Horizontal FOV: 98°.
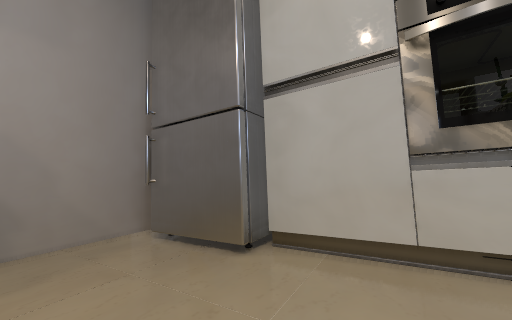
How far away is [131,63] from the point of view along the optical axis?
161.3cm

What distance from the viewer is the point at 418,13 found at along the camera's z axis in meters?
0.820

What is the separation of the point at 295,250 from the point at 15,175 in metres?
1.388

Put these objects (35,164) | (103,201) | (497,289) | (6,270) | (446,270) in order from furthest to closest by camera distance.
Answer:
(103,201) → (35,164) → (6,270) → (446,270) → (497,289)

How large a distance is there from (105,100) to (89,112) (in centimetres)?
13.2

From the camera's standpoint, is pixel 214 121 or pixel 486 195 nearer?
pixel 486 195

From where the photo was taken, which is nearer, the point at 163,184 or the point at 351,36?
the point at 351,36

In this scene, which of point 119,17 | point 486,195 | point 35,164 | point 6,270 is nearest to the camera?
point 486,195

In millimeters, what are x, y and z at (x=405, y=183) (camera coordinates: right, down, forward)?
(544, 86, 815)

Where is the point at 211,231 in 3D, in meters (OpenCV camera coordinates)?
(-0.221, 0.354, 1.109)

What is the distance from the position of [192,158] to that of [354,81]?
2.829ft

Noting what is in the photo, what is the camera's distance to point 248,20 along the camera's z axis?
119.5 cm

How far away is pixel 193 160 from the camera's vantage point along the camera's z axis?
1.204 meters

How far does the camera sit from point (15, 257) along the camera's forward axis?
3.473ft

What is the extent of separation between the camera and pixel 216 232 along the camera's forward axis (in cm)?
109.1

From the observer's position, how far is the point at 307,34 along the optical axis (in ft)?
3.439

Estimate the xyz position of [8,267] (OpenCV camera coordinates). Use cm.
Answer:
(-106.1, 46.1, 96.0)

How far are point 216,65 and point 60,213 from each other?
115.6 cm

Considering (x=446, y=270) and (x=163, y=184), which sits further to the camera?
(x=163, y=184)

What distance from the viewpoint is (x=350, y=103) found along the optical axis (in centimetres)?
93.1

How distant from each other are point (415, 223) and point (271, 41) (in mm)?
1036

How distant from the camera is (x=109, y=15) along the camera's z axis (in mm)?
1509

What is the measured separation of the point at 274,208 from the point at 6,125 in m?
1.342
